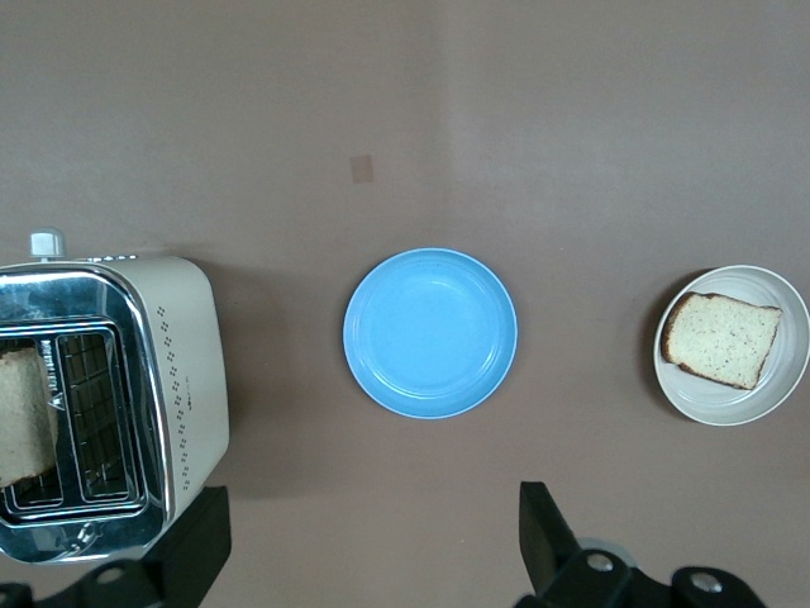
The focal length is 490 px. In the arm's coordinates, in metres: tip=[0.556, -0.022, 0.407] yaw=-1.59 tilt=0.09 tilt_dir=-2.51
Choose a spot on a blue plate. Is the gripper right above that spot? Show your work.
Blue plate: pixel (432, 319)
Where the gripper would land: (381, 308)
Gap right in the image ≈ 0.059 m
Gap up in the image ≈ -0.015 m
Image right, in the arm's axes = (cos(yaw), sin(yaw)) = (cos(-1.59), sin(-1.59)) = (-0.019, -1.000)
Image up, in the arm's axes = (-sin(yaw), cos(yaw)) = (1.000, -0.019)
Move = gap right × image right + gap up × image up = 0.059 × (-0.019, -1.000) + (-0.015) × (1.000, -0.019) = (-0.016, -0.059) m
Goal = tip + move = (0.556, -0.022) + (-0.016, -0.059) = (0.540, -0.081) m
Length of the move = √((-0.016)² + (-0.059)²) = 0.061 m
Lined up (within 0.02 m)? 0.061 ≥ 0.02, so no
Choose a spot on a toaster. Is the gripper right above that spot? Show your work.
Toaster: pixel (122, 329)
Where the gripper would land: (381, 308)
Gap right in the image ≈ -0.202 m
Gap up in the image ≈ 0.015 m (as if seen from straight overhead; perspective puts the point's pixel below the landing spot)
Image right, in the arm's axes = (cos(yaw), sin(yaw)) = (cos(-1.59), sin(-1.59)) = (-0.019, -1.000)
Image up, in the arm's axes = (-sin(yaw), cos(yaw)) = (1.000, -0.019)
Move = gap right × image right + gap up × image up = -0.202 × (-0.019, -1.000) + 0.015 × (1.000, -0.019) = (0.019, 0.202) m
Goal = tip + move = (0.556, -0.022) + (0.019, 0.202) = (0.575, 0.180) m
Length of the move = √(0.019² + 0.202²) = 0.203 m
Lined up (within 0.02 m)? 0.203 ≥ 0.02, so no
